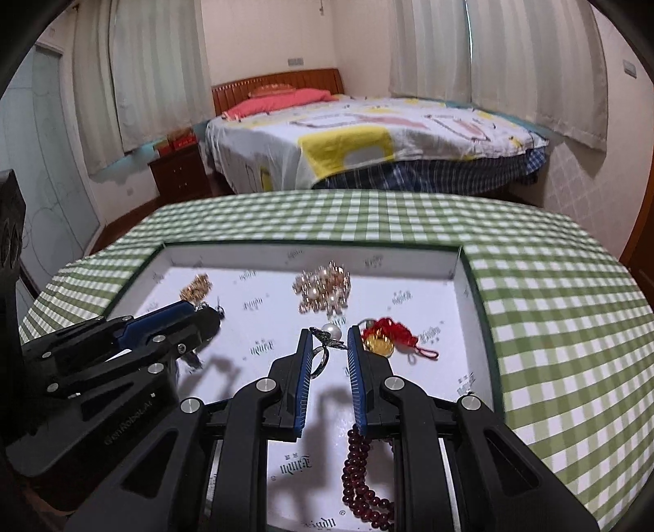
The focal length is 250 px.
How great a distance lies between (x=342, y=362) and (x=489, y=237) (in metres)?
0.25

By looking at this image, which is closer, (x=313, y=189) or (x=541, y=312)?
(x=541, y=312)

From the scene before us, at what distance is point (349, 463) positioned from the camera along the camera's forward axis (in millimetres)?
108

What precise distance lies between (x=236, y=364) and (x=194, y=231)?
297 millimetres

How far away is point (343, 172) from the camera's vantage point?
48.1 cm

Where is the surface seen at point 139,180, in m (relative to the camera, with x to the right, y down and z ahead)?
(-1.826, -0.899, 1.770)

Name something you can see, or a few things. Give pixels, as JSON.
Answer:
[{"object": "pearl ring", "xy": [327, 340]}]

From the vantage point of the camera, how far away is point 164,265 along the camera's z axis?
0.27m

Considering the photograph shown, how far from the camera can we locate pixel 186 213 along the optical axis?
46.0cm

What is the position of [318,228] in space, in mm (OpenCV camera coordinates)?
(-16, -58, 323)

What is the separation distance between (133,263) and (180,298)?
0.17 metres

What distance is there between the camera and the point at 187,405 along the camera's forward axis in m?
0.06

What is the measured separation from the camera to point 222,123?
1497mm

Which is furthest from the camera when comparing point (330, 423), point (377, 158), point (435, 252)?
point (377, 158)

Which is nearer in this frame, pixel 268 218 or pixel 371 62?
pixel 268 218

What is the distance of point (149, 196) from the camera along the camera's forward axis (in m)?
1.92

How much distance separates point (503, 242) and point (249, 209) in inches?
15.66

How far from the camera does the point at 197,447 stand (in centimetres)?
5.1
